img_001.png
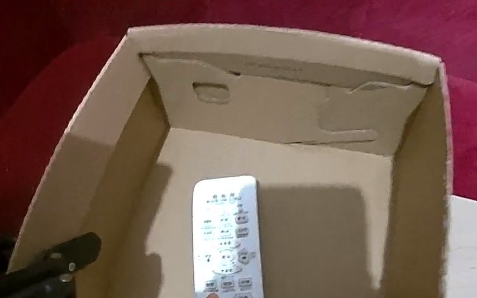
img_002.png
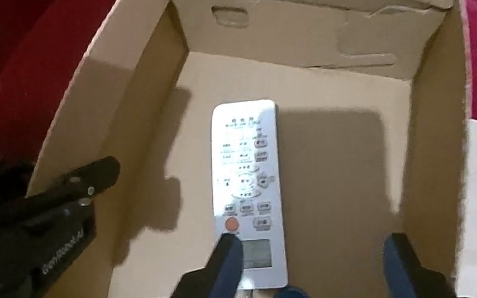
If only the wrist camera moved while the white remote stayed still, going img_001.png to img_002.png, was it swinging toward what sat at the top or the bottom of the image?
the bottom
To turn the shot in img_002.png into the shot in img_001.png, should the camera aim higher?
yes
